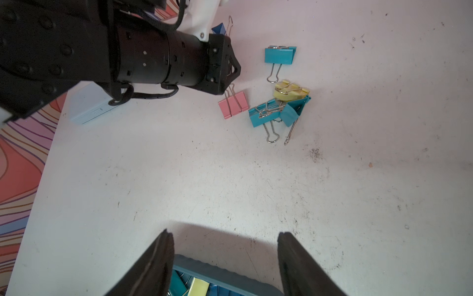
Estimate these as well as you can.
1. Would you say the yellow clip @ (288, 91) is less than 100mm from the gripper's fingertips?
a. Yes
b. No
b.
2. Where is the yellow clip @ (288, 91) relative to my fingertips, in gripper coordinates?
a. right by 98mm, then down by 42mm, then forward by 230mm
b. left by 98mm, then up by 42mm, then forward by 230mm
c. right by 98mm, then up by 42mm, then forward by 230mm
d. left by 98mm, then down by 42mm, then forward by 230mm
c.
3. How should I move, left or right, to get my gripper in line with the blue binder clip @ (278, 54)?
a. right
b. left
a.
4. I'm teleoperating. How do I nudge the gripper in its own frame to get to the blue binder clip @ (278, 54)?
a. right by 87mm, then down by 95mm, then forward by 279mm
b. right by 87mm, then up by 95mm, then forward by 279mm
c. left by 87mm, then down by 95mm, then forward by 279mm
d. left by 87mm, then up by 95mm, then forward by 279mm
b.
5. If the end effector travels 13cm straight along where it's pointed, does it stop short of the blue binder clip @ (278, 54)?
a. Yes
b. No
a.
